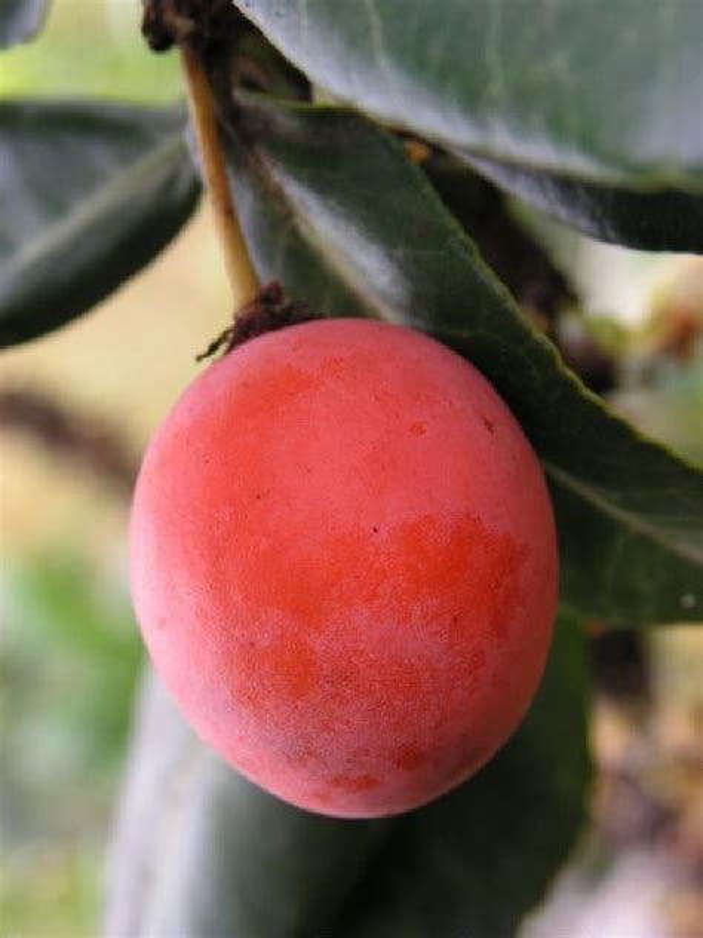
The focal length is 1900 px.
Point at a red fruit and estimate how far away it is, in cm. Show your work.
Position in the image: (346, 564)
Edges: (306, 324), (386, 814)
Size in the image = √((386 − 306)² + (814 − 324)²) = 496 px
Actual size ≈ 3.4 cm
Distance = focal length × actual size ÷ size in the image = 1900 × 3.4 ÷ 496 = 13.0 cm
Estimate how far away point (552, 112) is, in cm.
10.8
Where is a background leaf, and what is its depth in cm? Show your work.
Position in the image: (349, 863)
Edges: (113, 867), (580, 805)
Size in the image = √((580 − 113)² + (867 − 805)²) = 471 px
Actual size ≈ 4.6 cm
Distance = focal length × actual size ÷ size in the image = 1900 × 4.6 ÷ 471 = 18.6 cm
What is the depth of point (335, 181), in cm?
14.4
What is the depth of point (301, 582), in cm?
12.8
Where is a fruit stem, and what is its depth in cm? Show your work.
Position in the image: (218, 178)
Edges: (186, 39), (245, 303)
Size in the image = √((245 − 186)² + (303 − 39)²) = 271 px
Actual size ≈ 2.1 cm
Distance = focal length × actual size ÷ size in the image = 1900 × 2.1 ÷ 271 = 14.7 cm
